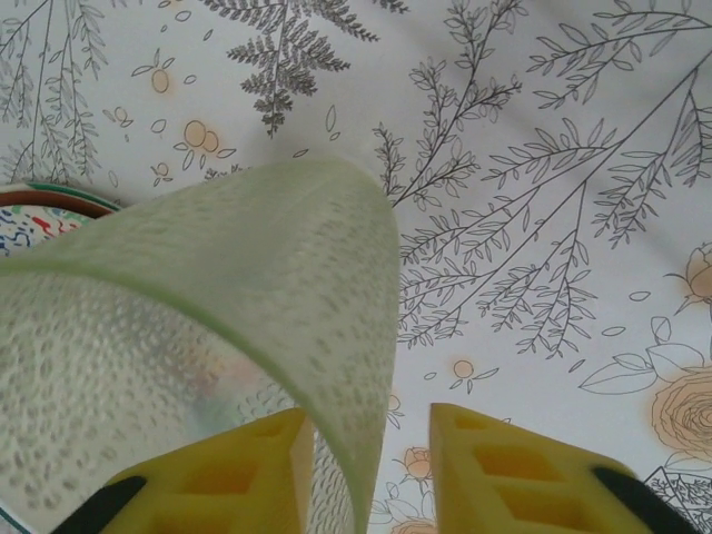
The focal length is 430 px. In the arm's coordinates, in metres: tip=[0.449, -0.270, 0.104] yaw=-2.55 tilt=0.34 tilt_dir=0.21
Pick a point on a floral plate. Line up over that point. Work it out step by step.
Floral plate: at (45, 200)
Where the gripper would land: (433, 287)
Offset right in the picture ~ -0.169 m
Offset up in the picture ~ 0.033 m
Picture right, in the arm's axes = (cos(yaw), sin(yaw)) = (cos(-2.55), sin(-2.55)) = (-0.830, -0.558)
Picture up, in the arm's axes = (-sin(yaw), cos(yaw)) = (0.558, -0.830)
Move = offset right * picture right + offset up * picture up = -0.169 * (-0.830, -0.558) + 0.033 * (0.558, -0.830) = (0.159, 0.067) m
Goal = tip + move = (0.449, -0.270) + (0.159, 0.067) = (0.608, -0.203) m
Length of the move = sqrt(0.159**2 + 0.067**2) = 0.173 m
Lined up already (within 0.02 m)? 0.173 >= 0.02, so no
